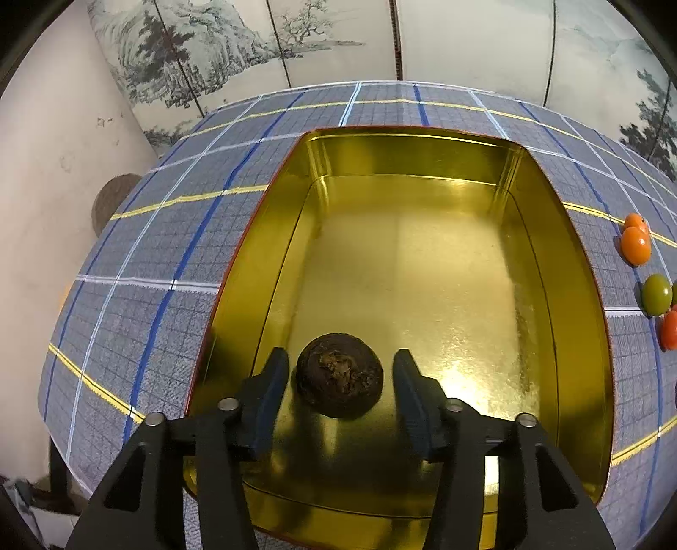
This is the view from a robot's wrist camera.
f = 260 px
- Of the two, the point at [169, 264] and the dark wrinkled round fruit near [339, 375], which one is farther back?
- The point at [169, 264]
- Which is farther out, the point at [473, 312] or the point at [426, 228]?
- The point at [426, 228]
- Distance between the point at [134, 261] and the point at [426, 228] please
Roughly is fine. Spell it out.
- Twenty-eight centimetres
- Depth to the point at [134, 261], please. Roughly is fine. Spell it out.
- Twenty-one centimetres
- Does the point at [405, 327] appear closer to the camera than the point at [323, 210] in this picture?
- Yep
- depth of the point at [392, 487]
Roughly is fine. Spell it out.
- Nine centimetres
